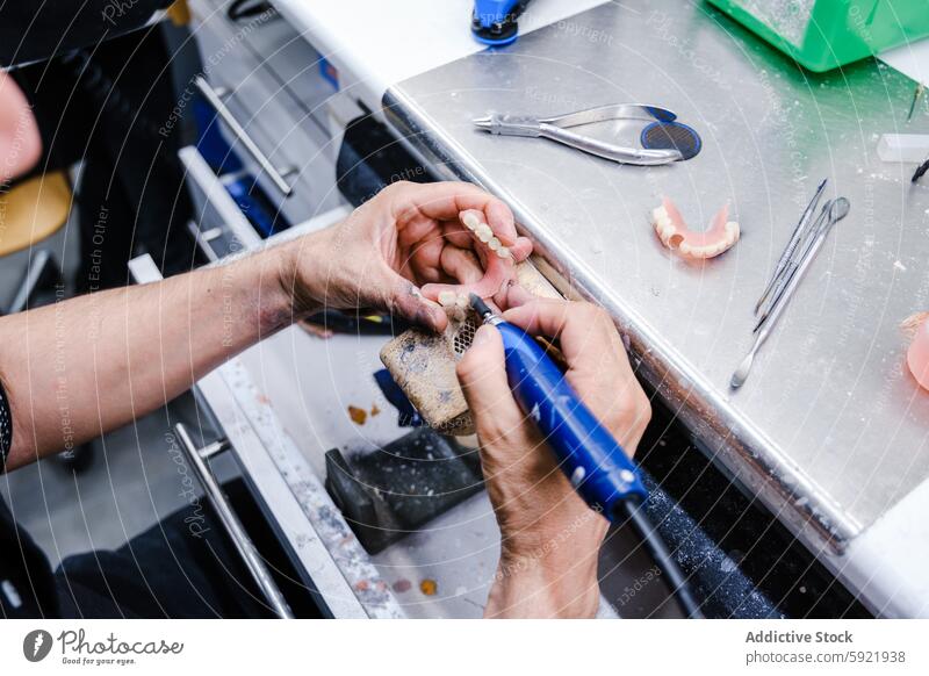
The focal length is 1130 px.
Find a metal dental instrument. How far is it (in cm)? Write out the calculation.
Pixel: (599, 148)
Edges: (474, 122), (699, 141)
Size in the image = √((699 − 474)² + (141 − 122)²) = 226 px
Physical size ≈ 13.0 cm
Depth = focal length × physical size / size in the image = 1130 × 13.0 / 226 = 65.0 cm
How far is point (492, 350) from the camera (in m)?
0.54
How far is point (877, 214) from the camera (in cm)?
60.9
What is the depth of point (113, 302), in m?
0.68
